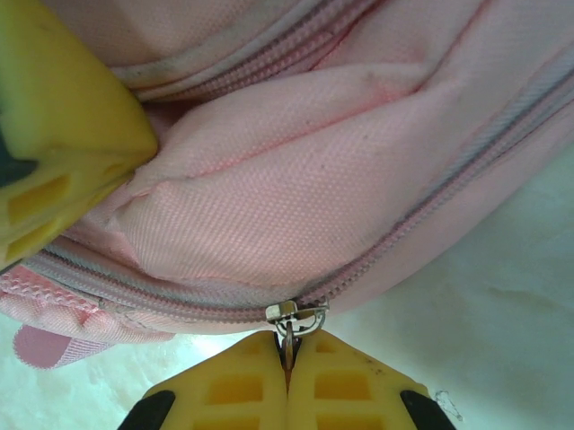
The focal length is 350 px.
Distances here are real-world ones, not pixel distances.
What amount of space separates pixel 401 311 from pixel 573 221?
0.221 ft

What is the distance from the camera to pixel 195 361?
159 mm

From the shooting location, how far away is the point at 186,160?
0.241 ft

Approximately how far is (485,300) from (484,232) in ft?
0.082

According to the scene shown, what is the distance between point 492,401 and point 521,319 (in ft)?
0.102

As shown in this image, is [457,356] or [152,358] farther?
[152,358]

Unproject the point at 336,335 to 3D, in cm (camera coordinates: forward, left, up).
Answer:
(14.2, -2.0, -4.9)

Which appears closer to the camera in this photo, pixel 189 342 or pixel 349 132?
pixel 349 132

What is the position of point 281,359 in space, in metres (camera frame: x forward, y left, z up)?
(0.077, 0.001, -0.032)

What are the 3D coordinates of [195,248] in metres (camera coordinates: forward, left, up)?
(0.078, 0.020, -0.007)

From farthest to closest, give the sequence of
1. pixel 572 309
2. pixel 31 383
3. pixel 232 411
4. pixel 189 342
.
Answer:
pixel 31 383
pixel 189 342
pixel 572 309
pixel 232 411

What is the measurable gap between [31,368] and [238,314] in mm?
170

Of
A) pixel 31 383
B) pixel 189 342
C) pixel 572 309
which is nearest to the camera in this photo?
pixel 572 309

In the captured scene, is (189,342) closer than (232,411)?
No

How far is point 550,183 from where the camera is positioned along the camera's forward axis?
0.126m

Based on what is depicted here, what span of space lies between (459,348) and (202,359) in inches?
4.21

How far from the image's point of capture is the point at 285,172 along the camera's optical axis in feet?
0.238

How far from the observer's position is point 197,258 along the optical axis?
0.259ft

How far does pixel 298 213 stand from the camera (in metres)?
0.076

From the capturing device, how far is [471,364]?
12.6 centimetres

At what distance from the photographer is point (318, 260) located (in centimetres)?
8.2

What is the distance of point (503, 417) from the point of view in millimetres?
122

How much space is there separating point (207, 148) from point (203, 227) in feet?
0.055
